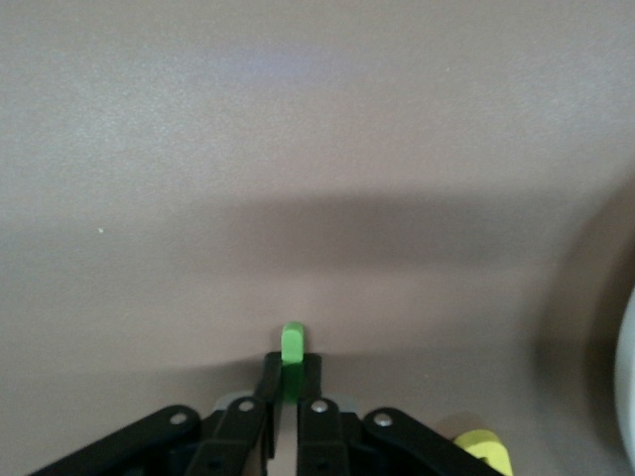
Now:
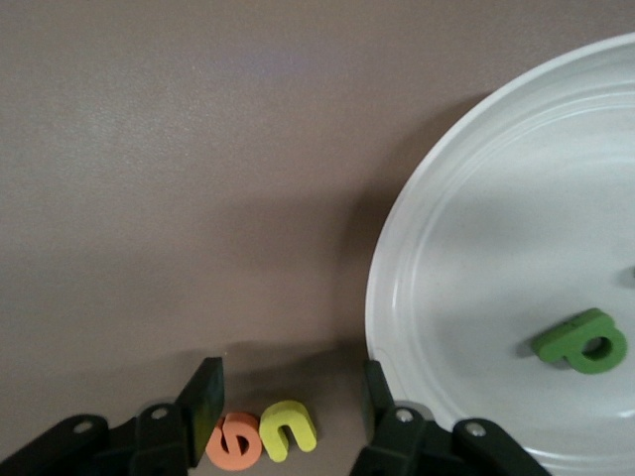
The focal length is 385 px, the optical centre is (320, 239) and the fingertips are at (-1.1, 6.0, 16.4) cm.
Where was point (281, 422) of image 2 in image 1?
[481, 453]
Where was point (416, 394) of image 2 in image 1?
out of view
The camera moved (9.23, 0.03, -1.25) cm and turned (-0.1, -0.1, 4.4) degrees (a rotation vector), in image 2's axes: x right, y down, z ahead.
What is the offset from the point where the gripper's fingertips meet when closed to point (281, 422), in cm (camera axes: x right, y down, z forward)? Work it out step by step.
Same point in image 1: (481, 453)
Lens distortion: small
Corrected for the turn = (481, 453) rotated by (0.1, 0.1, -4.4) degrees = (498, 439)
Disparity in x = 498 − 281 = 217 px
Pixels from centre = 498 − 320 = 178 px
Depth = (focal length × move right − pixels from centre × move ahead) / disparity = (385 × 9.23 − 178 × (-1.25)) / 217 = (3553.55 − (-222.5)) / 217 = 3776.05 / 217 = 17.4 cm
Right of the camera = (x − centre x) × depth / focal length = (281 − 320) × 17.4 / 385 = -1.8 cm
Down from the camera = (y − centre y) × depth / focal length = (422 − 239) × 17.4 / 385 = 8.3 cm
From the fingertips = (right, down, depth) − fingertips = (-1.8, 8.3, 17.4) − (-1.1, 6.0, 16.4) = (-0.7, 2.3, 1.0) cm
If I closed now, would that point be between the fingertips? no
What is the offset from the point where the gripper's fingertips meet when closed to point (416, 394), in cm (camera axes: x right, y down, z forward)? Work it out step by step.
Same point in image 1: out of view, so can't triangulate
Depth ≈ 15.7 cm
Right of the camera = (x − centre x) × depth / focal length = (416 − 320) × 15.7 / 385 = 3.9 cm
Down from the camera = (y − centre y) × depth / focal length = (394 − 239) × 15.7 / 385 = 6.3 cm
From the fingertips = (right, down, depth) − fingertips = (3.9, 6.3, 15.7) − (-1.1, 6.0, 16.4) = (5.0, 0.3, -0.7) cm
If I closed now, would that point be between the fingertips? no
